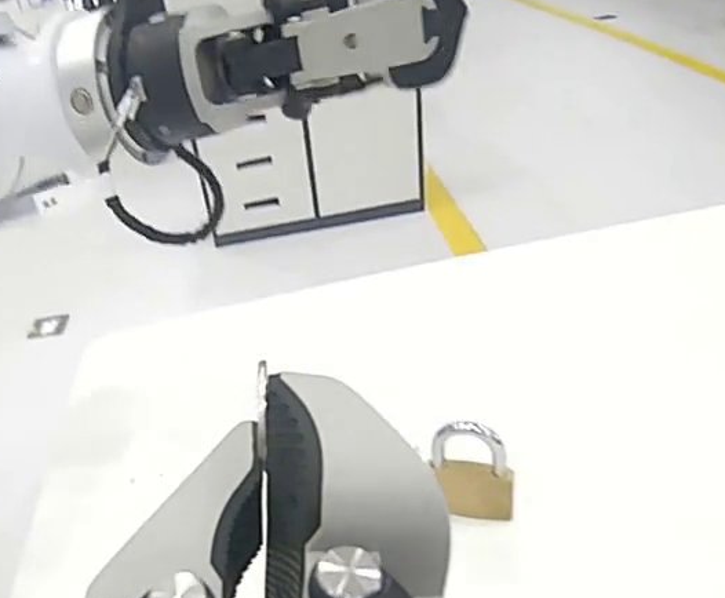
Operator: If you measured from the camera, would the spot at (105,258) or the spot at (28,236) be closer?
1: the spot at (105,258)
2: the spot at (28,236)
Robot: 1
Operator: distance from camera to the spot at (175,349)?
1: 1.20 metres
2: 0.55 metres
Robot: 2
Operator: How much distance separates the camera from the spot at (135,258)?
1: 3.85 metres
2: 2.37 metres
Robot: 2
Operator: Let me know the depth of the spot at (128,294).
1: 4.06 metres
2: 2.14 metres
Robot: 2
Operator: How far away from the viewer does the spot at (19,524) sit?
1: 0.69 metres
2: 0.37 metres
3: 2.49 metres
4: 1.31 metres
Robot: 4
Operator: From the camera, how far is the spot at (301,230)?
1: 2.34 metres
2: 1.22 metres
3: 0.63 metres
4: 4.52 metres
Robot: 1
